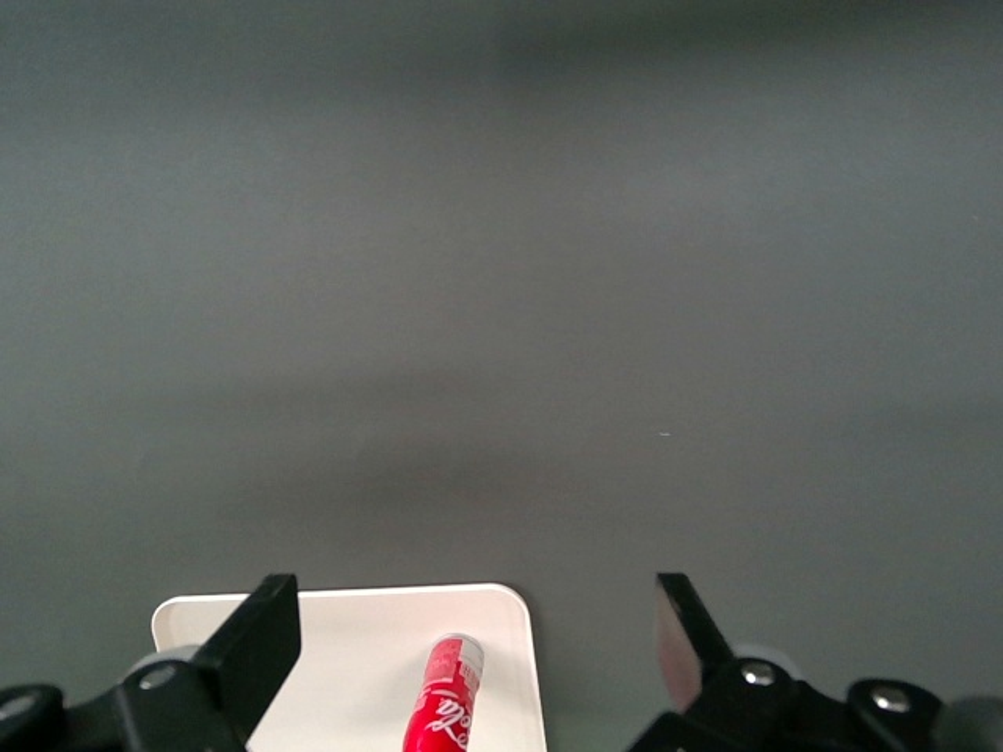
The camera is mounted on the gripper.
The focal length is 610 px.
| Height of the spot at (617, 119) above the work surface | 0.00 metres |
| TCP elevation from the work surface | 0.36 metres |
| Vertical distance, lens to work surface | 0.49 metres |
